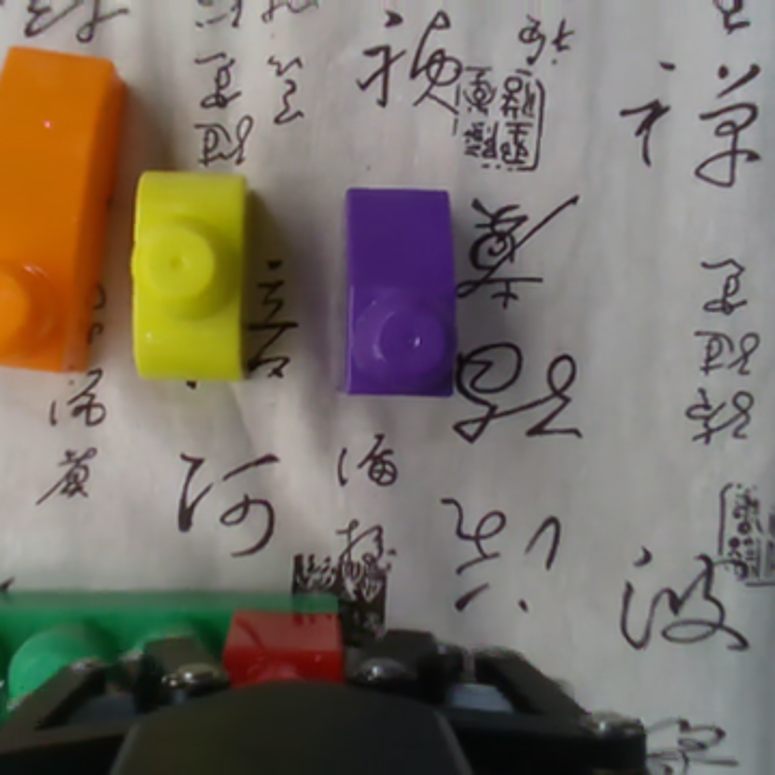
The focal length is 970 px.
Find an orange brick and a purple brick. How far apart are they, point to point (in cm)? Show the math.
Orange brick: at (20, 291), depth ~ 25.0 cm
Purple brick: at (401, 283), depth ~ 27.5 cm
Difference in the image plane ~ 10.0 cm
Depth difference = 27.5 - 25.0 = 2.5 cm
Total distance = sqrt(difference in the image plane**2 + depth difference**2) = sqrt(10.0**2 + 2.5**2) = 10.3 cm
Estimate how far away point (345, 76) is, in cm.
30.6
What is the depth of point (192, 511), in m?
0.306
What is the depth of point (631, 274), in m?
0.309
